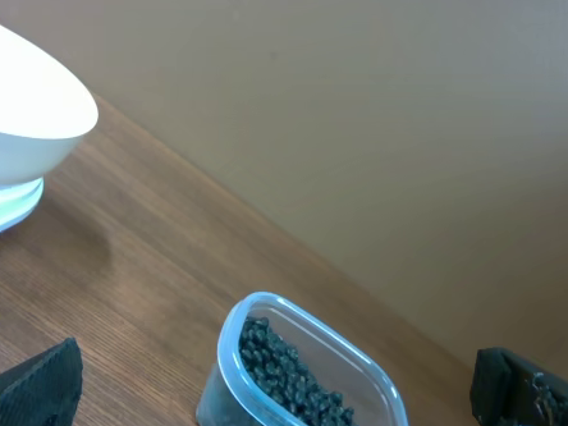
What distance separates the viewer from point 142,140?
0.58 metres

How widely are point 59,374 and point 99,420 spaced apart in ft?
0.66

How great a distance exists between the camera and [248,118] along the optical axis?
23.44 inches

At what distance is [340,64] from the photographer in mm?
555

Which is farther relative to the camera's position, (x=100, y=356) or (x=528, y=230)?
(x=528, y=230)

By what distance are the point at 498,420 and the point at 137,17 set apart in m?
0.62

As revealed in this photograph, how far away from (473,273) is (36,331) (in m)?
0.58

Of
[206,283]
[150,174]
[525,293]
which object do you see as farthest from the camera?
[525,293]

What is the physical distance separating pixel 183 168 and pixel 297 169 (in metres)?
0.16

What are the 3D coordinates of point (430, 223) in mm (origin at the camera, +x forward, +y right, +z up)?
(617, 218, -15)

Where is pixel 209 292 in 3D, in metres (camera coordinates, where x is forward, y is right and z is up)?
(0.412, -0.074, -0.079)

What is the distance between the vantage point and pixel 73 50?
59.3 centimetres

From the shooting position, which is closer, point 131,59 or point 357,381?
point 357,381

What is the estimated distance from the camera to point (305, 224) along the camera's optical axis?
642 mm

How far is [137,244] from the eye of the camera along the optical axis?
40.1 centimetres

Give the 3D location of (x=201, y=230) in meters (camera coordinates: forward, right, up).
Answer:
(0.491, -0.097, -0.021)

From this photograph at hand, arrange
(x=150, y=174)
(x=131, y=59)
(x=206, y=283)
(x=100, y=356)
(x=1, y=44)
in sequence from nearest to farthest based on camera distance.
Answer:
(x=100, y=356), (x=1, y=44), (x=206, y=283), (x=150, y=174), (x=131, y=59)

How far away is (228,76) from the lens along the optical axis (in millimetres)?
578

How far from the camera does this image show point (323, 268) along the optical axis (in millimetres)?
623

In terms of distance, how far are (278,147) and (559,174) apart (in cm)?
39.4

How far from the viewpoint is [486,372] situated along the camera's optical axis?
3.69 inches

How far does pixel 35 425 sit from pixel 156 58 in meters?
0.58

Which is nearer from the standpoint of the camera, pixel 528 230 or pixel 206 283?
pixel 206 283
